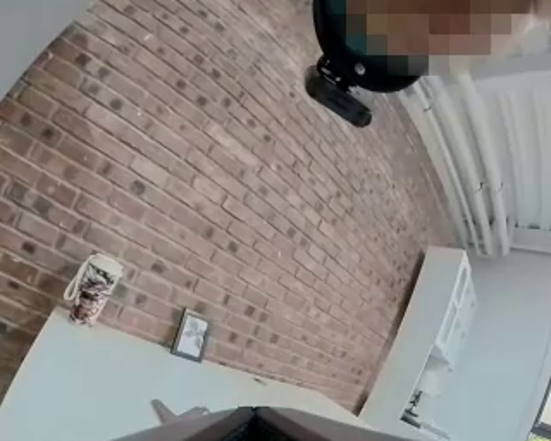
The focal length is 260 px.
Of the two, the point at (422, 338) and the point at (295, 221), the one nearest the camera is the point at (295, 221).
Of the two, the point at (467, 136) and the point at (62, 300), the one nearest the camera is the point at (62, 300).
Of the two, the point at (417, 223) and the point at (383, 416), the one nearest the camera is the point at (383, 416).
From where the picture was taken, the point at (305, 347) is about 107 cm away.
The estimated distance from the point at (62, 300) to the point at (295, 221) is 83 cm.
